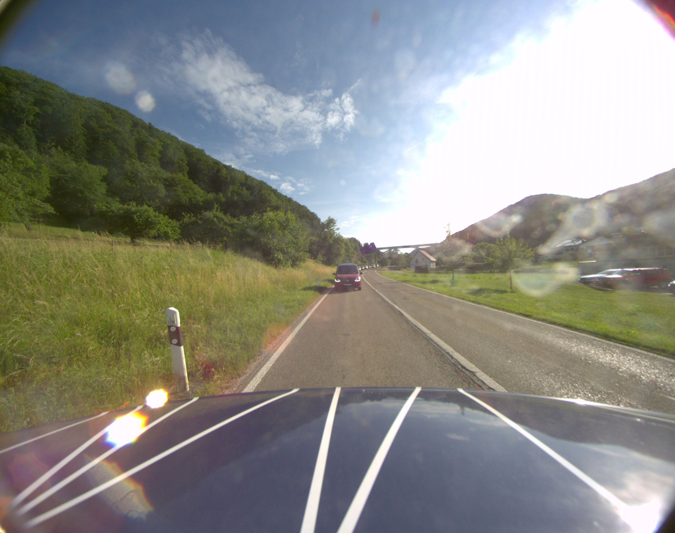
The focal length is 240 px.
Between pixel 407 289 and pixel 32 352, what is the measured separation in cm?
1567

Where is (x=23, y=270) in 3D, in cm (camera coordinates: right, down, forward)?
(-712, 3, 535)

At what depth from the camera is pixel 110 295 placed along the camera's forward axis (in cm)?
608

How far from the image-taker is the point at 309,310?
9524mm

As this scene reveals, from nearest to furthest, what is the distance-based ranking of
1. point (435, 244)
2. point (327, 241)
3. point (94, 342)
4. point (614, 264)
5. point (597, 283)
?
point (94, 342), point (597, 283), point (435, 244), point (614, 264), point (327, 241)

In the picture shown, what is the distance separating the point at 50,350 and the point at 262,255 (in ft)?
64.3

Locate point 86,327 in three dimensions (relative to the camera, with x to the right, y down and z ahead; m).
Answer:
(-4.65, 1.07, 4.37)

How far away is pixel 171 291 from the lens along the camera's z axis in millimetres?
6662

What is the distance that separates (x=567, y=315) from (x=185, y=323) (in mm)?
11837

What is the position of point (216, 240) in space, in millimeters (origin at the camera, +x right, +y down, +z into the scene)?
(-17959, -4257, 34719)

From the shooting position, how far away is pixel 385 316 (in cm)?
775

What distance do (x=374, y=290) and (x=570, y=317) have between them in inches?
379

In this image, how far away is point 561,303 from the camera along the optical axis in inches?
417

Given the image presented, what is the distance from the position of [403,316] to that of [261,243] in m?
16.2

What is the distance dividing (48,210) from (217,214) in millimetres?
17204

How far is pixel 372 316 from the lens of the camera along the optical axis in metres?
7.84

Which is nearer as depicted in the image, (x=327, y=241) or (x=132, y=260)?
(x=132, y=260)

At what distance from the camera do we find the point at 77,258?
674cm

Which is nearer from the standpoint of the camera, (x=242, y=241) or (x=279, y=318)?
(x=279, y=318)

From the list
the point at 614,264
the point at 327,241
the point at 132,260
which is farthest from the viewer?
the point at 327,241

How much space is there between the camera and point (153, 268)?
8416 millimetres

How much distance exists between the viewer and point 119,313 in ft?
17.0
